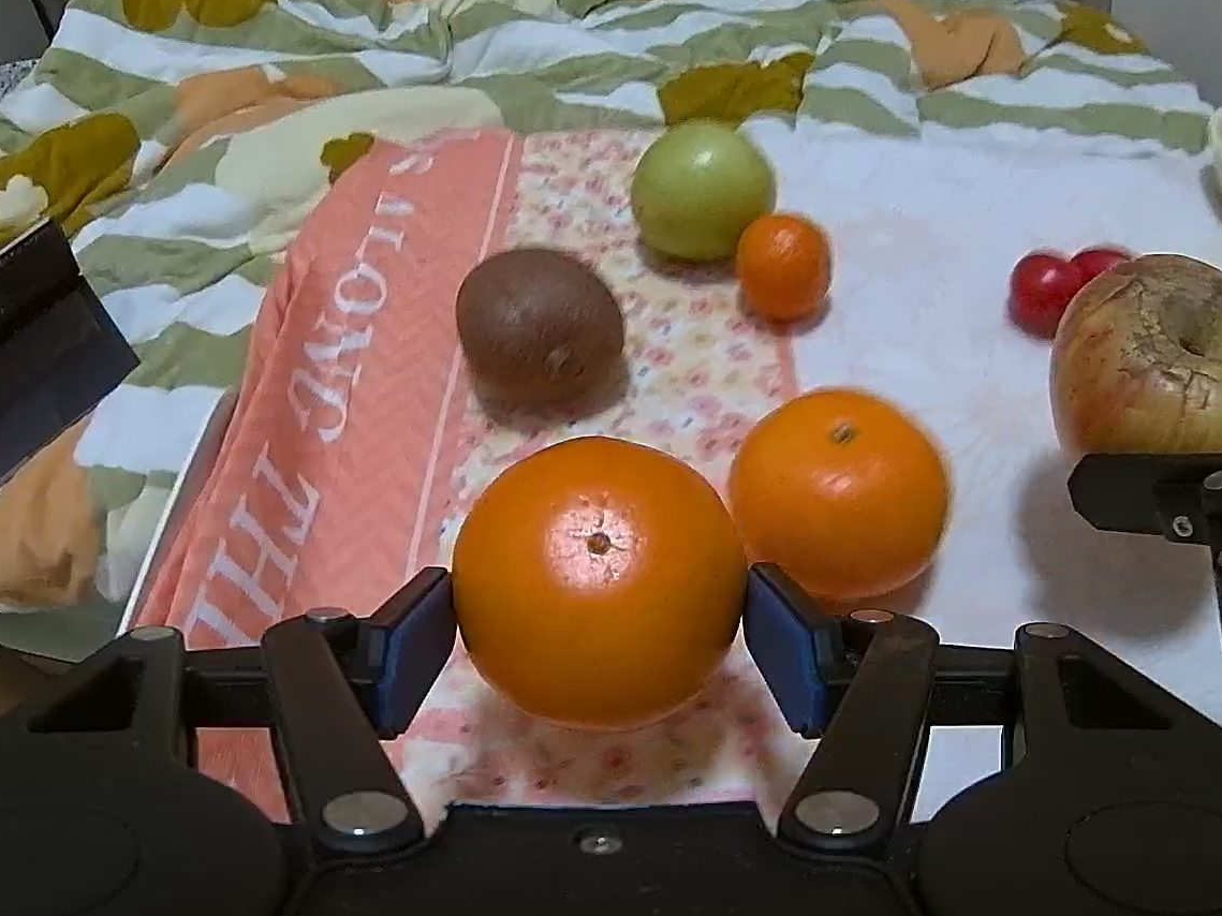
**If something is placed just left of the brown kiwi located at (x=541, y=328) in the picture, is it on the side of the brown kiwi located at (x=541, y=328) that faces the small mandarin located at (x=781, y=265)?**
no

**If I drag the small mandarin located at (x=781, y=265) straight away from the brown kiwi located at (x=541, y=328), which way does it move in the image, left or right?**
right

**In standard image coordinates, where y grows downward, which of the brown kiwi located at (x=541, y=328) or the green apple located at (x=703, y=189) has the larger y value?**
the brown kiwi

